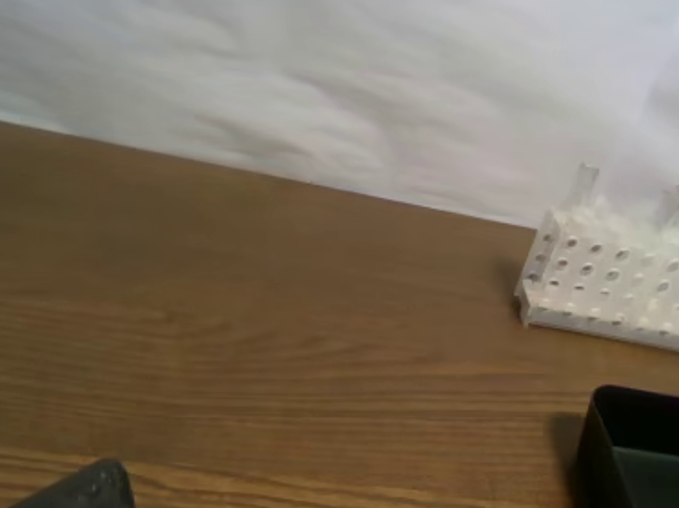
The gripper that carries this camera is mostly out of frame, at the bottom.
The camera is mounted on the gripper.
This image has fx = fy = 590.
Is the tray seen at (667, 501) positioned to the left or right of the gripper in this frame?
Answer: My answer: right.
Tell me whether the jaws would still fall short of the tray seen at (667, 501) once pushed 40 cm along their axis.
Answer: no
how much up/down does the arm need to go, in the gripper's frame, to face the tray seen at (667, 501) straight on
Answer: 19.7 cm down in the wrist view.
